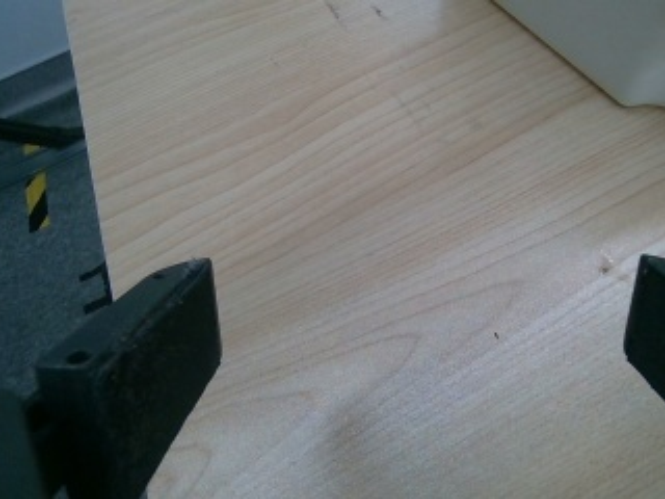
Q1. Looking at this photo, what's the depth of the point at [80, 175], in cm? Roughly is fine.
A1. approximately 112 cm

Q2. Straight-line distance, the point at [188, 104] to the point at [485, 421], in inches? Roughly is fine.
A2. approximately 8 in

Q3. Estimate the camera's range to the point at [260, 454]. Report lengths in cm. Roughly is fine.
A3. approximately 14 cm

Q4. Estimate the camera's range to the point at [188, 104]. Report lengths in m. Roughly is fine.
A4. approximately 0.24 m

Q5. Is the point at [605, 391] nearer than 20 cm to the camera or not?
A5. yes

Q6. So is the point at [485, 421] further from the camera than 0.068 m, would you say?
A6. yes

